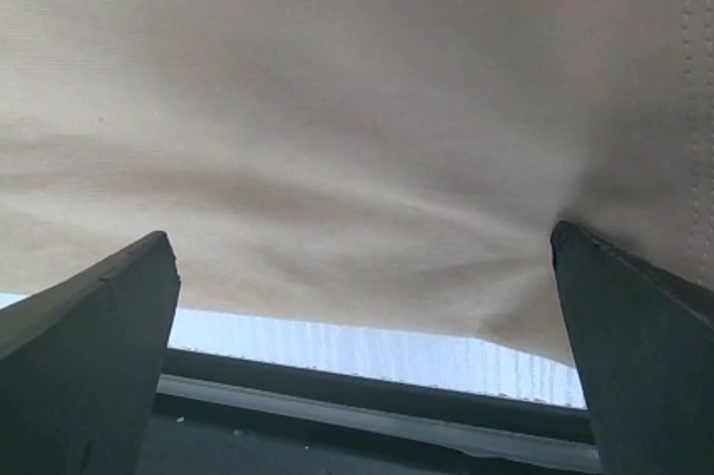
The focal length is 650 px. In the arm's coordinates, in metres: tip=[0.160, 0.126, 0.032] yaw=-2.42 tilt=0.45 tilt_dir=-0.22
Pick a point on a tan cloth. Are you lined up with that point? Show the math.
Tan cloth: at (341, 19)
Spot straight below the gripper: (380, 209)
Gap right in the picture ~ -0.008 m
Gap up in the picture ~ 0.047 m
Picture right, in the arm's axes = (cos(yaw), sin(yaw)) = (cos(-2.42), sin(-2.42)) = (-0.751, -0.661)
Picture up, in the arm's axes = (-sin(yaw), cos(yaw)) = (0.661, -0.751)
Move = gap right * picture right + gap up * picture up = -0.008 * (-0.751, -0.661) + 0.047 * (0.661, -0.751) = (0.037, -0.030) m
New position = tip + move = (0.160, 0.126) + (0.037, -0.030) = (0.197, 0.096) m
Distance to move = sqrt(0.037**2 + (-0.030)**2) = 0.048 m
Lined up (within 0.02 m)? 0.048 >= 0.02, so no
